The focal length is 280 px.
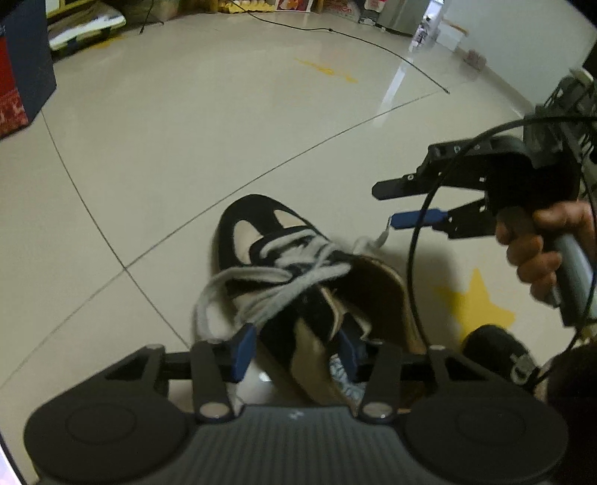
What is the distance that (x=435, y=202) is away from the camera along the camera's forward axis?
0.396 meters

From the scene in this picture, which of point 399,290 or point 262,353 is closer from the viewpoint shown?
point 399,290

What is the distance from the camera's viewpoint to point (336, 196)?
344mm

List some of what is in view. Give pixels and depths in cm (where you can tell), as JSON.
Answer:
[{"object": "thin black cable", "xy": [375, 44]}, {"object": "yellow star sticker", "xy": [481, 310], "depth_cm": 31.0}]

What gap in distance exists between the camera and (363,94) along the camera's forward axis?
0.549m

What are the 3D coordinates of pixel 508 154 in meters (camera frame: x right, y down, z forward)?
(0.149, -0.076, 0.142)

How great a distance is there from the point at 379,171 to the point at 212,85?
346 millimetres

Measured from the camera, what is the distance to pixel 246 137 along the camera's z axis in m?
0.367

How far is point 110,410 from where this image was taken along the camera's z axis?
0.050 m

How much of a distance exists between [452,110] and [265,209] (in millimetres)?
815

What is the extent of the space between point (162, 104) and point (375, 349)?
19.01 inches

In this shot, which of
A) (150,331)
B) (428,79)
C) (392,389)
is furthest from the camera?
(428,79)

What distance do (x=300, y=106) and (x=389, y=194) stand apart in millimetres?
314

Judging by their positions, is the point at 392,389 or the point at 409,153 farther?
the point at 409,153

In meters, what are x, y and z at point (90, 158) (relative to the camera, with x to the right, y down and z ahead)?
(-0.285, -0.146, 0.292)

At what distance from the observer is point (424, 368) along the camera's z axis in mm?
84

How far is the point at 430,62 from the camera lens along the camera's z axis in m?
1.094

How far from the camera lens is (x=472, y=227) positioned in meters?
0.240
